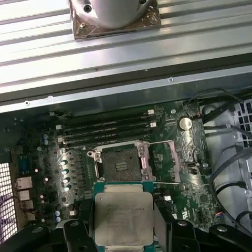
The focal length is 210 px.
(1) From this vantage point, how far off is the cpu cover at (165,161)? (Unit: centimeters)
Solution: 34.2
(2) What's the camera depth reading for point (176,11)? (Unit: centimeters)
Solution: 39.2
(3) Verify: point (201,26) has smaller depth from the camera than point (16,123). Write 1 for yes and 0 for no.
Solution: 0
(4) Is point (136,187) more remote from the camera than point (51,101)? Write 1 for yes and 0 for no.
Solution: 0
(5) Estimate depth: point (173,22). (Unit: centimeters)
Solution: 39.0
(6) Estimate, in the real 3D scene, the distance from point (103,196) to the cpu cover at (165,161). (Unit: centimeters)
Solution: 20.7
